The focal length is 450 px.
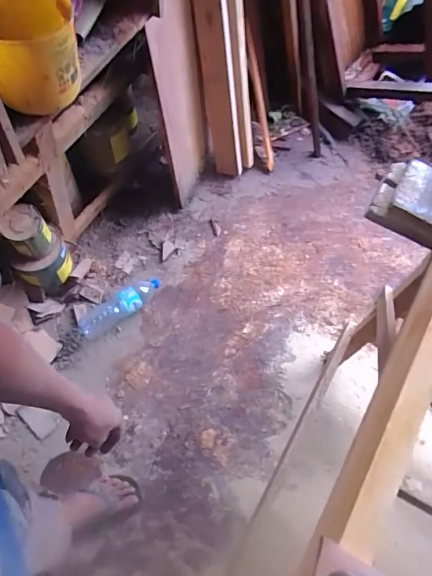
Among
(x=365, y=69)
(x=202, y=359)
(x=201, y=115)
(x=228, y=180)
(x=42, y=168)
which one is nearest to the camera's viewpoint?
(x=42, y=168)

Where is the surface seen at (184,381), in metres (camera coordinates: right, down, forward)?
(-0.100, 0.293, 1.412)

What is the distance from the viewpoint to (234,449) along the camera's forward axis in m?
1.338

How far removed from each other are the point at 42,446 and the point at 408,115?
2.016 metres

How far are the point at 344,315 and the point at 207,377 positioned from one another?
535 mm

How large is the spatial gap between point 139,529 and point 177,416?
314 millimetres

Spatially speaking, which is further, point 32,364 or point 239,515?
point 239,515

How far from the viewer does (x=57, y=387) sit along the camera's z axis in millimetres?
564

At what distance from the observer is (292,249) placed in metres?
1.656

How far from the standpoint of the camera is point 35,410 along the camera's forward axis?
4.272 feet

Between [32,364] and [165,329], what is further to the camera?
[165,329]

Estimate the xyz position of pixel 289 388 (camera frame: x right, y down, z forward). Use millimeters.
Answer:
(235, 322, 1434)

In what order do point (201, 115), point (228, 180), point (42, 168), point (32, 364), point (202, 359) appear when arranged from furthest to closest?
point (228, 180) → point (201, 115) → point (202, 359) → point (42, 168) → point (32, 364)

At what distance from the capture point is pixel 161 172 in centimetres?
177.9

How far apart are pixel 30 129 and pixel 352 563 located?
83.2 centimetres

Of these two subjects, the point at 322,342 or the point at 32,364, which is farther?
the point at 322,342

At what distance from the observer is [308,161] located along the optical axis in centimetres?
189.4

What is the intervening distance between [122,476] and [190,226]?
2.850ft

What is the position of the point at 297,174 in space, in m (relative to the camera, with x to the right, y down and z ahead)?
(0.337, -0.468, 1.856)

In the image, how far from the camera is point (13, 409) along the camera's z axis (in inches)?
50.78

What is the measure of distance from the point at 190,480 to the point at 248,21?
1535mm

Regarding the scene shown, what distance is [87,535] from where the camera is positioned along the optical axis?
3.913ft

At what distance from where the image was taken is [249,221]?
1724 mm
